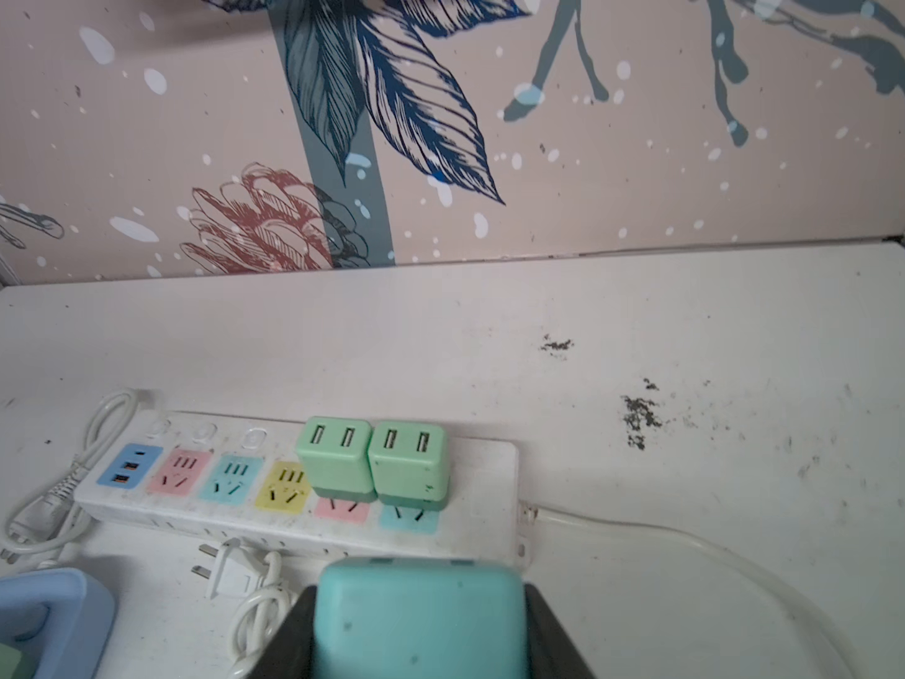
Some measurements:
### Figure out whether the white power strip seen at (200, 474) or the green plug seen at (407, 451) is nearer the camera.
The green plug

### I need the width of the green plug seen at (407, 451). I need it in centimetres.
Around 4.3 cm

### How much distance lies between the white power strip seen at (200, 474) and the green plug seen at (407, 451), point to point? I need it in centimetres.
Around 16.2 cm

